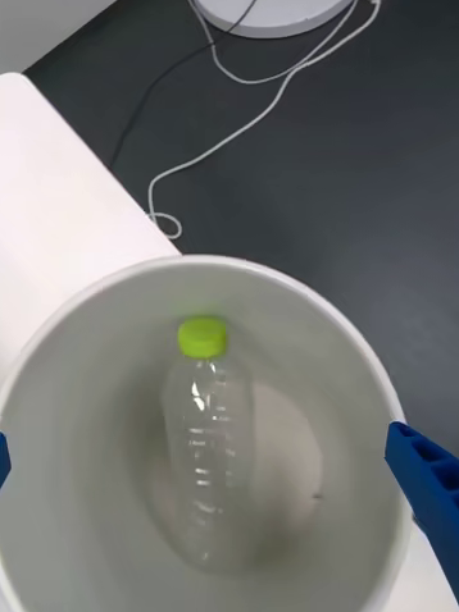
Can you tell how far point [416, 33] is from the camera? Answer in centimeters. Around 147.5cm.
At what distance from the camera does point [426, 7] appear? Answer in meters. Around 1.502m.
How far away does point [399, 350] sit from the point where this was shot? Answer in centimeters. Around 119.8cm.
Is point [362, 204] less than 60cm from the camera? No.
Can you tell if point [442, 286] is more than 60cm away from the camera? Yes.
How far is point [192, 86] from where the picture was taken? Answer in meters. Around 1.515m.
